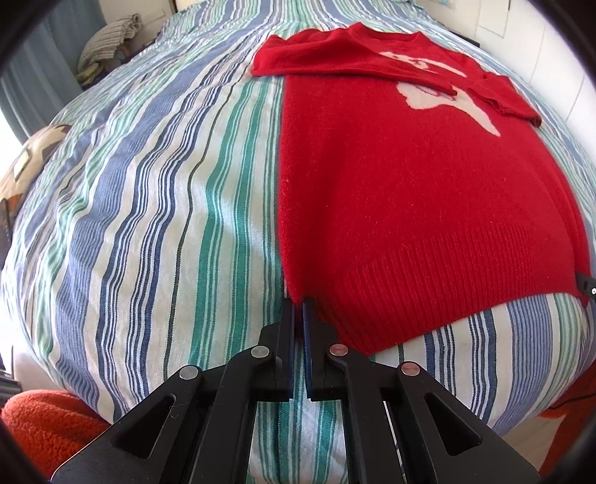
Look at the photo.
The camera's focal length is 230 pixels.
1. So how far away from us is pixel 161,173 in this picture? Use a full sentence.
From the viewpoint of this photo, pixel 161,173 is 14.8 centimeters away.
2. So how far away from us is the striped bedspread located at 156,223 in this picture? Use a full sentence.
From the viewpoint of this photo, the striped bedspread located at 156,223 is 12.8 centimeters away.
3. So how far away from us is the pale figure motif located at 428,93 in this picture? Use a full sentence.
From the viewpoint of this photo, the pale figure motif located at 428,93 is 17.2 centimeters away.
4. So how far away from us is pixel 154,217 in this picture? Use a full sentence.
From the viewpoint of this photo, pixel 154,217 is 13.0 centimeters away.
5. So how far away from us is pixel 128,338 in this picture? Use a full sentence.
From the viewpoint of this photo, pixel 128,338 is 9.8 centimeters away.
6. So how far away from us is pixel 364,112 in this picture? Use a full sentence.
From the viewpoint of this photo, pixel 364,112 is 15.4 centimeters away.
